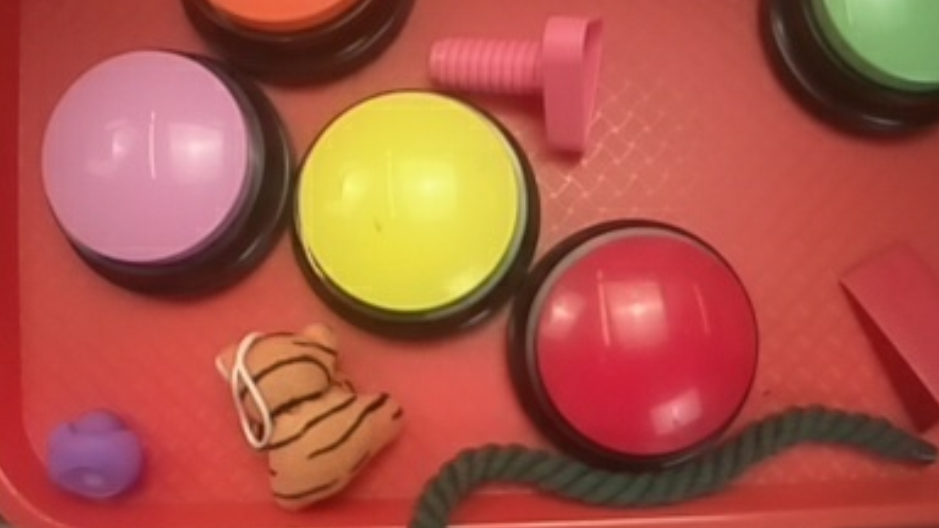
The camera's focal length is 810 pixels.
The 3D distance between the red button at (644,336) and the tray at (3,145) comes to 24.6 centimetres.
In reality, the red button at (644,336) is 7.9 centimetres wide.
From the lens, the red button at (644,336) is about 25.7 centimetres away.
